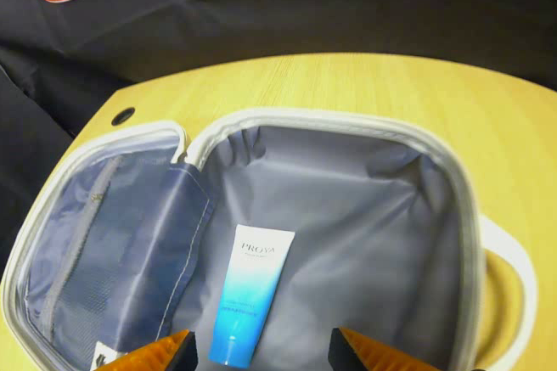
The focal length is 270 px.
1. So how far away from us is the tube located at x=261, y=244 in this picture? Reply in plain English.
That's 8.5 inches.
2. How wide should I open the fingers to get around the tube located at x=261, y=244? Reply in plain English.
Close to 1.4 inches.
